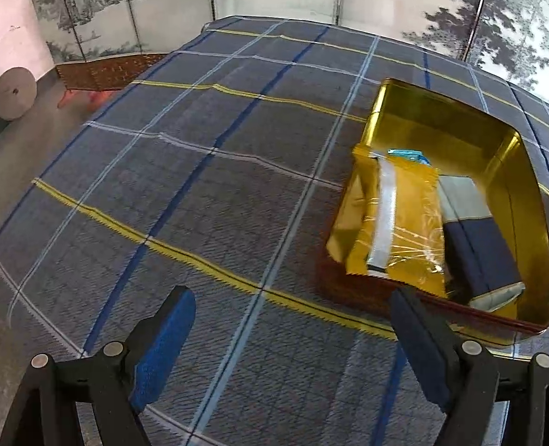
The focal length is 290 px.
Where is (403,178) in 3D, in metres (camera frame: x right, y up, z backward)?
(0.086, 0.029, -0.177)

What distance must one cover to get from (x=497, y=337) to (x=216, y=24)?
0.701 metres

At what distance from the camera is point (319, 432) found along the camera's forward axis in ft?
0.448

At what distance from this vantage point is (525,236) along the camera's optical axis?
18.3 centimetres

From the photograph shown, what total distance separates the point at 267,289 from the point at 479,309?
0.470 ft

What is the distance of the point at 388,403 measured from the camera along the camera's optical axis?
0.145m

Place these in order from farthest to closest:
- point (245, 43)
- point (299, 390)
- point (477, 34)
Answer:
1. point (477, 34)
2. point (245, 43)
3. point (299, 390)

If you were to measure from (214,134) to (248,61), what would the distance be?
0.188 m

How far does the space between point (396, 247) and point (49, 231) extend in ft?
1.007

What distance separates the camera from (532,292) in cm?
15.0

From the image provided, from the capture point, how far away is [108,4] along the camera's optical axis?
94.7 centimetres

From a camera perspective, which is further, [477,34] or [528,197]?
[477,34]

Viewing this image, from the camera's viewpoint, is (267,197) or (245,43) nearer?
(267,197)

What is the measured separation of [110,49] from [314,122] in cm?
158.0

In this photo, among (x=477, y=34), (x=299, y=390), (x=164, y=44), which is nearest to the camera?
(x=299, y=390)

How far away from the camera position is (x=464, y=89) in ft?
1.183

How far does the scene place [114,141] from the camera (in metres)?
0.293

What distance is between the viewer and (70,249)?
0.698ft

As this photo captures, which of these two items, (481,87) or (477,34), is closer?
(481,87)

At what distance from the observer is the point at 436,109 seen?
26.5cm

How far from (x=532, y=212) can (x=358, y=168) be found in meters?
0.177

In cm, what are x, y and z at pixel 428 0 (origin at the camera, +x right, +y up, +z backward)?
(50.4, 74.2, -63.5)

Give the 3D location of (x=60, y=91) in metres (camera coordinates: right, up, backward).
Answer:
(-1.816, 1.065, -1.710)
